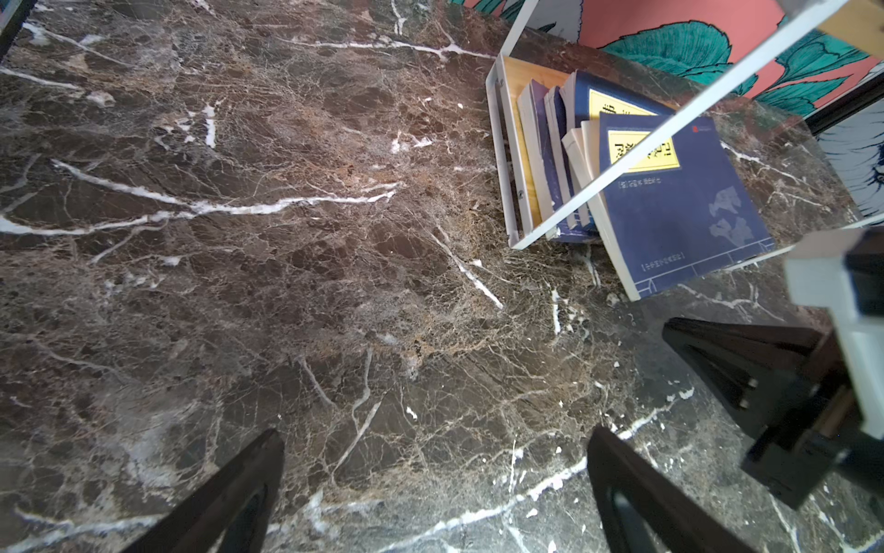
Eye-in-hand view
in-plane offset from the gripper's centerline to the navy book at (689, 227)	right 8.5 inches and up 0.0 inches
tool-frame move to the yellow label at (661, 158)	right 7.9 inches, up 1.8 inches and forward 8.5 inches
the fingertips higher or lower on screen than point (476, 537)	higher
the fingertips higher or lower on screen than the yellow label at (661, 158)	lower
